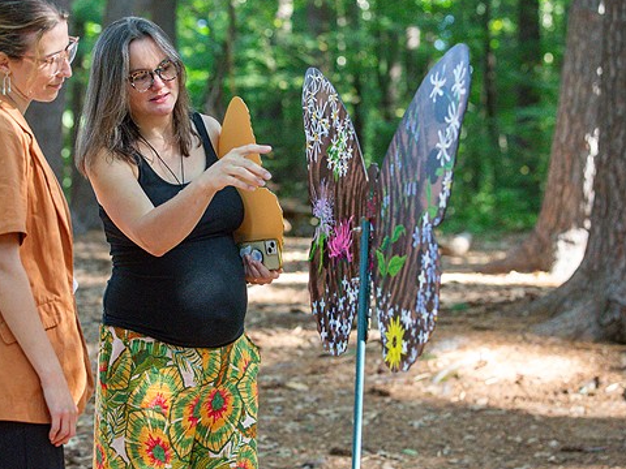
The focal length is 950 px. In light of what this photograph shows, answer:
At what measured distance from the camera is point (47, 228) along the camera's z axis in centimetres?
212

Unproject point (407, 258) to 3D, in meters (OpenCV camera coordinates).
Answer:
(0.21, 0.05, 2.15)

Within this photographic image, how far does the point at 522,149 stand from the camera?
18564 millimetres

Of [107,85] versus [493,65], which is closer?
[107,85]

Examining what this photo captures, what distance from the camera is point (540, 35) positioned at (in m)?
20.2

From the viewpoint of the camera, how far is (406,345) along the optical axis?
2138 millimetres

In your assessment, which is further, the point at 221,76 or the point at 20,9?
the point at 221,76

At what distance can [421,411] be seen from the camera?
507 cm

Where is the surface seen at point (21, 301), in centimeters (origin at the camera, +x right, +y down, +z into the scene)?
(-62, 14, 200)

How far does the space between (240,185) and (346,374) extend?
12.3ft

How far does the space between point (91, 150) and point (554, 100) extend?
685 inches

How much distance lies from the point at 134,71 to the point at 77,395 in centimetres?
82

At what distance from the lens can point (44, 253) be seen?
2.11m

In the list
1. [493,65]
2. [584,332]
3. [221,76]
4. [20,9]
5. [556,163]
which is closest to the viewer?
[20,9]

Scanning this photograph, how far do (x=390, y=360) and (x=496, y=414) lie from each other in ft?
9.53

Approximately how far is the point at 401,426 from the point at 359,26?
587 inches

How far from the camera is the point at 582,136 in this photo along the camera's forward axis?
27.8 ft

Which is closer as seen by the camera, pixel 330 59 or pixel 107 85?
pixel 107 85

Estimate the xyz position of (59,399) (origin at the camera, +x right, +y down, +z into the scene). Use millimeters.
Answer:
(-555, 361, 2056)

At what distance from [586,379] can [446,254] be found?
6.29 m

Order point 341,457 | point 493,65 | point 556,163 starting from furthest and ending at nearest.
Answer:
point 493,65
point 556,163
point 341,457

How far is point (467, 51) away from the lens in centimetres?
207

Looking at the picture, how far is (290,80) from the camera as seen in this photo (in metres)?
16.0
